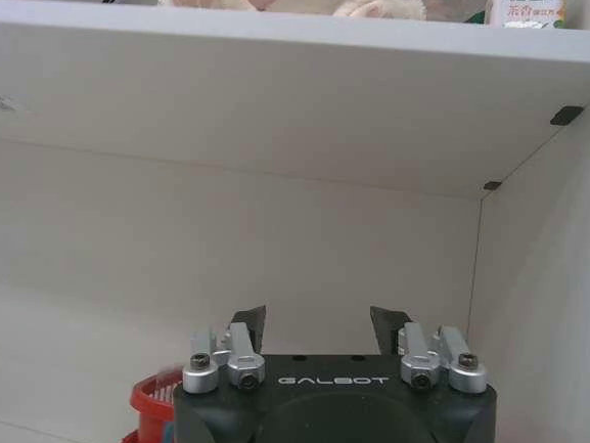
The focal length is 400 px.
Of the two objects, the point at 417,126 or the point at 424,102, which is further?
the point at 417,126

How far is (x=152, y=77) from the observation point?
0.28 meters

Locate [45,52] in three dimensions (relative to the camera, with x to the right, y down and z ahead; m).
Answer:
(-0.170, -0.115, 0.273)

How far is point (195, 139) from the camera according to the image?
1.250 feet

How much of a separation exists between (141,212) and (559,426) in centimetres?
42.2

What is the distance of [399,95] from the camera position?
24.4 cm

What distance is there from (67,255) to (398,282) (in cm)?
37.2

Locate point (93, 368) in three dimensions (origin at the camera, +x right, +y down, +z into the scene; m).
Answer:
(-0.217, 0.159, 0.426)

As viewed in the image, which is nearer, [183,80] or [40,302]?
[183,80]

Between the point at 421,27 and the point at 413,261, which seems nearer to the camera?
the point at 421,27

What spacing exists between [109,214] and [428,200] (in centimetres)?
35.8

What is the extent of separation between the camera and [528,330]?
24.7 cm

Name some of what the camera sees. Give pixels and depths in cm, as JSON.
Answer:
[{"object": "red basket", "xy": [145, 429], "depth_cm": 23.9}]

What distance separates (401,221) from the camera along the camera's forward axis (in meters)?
0.41

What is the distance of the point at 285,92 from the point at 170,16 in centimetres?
8.1

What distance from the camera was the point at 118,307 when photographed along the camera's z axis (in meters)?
0.44

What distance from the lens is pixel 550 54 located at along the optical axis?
189 mm

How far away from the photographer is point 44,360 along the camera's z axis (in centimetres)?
43.7
